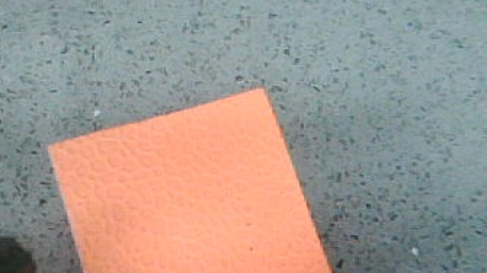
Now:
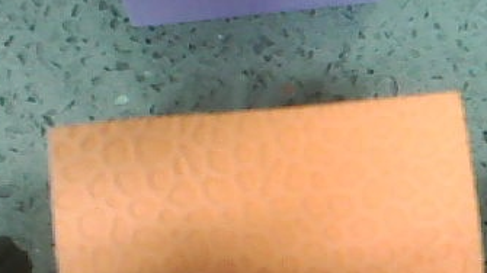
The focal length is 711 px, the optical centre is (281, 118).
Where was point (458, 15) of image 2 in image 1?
out of view
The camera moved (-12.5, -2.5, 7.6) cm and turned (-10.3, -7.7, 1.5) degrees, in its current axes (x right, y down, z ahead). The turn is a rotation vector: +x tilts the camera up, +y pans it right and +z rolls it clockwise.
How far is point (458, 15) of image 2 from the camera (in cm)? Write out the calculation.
Match in image 1: out of view, so can't triangulate
Depth by eye ≈ 17.3 cm
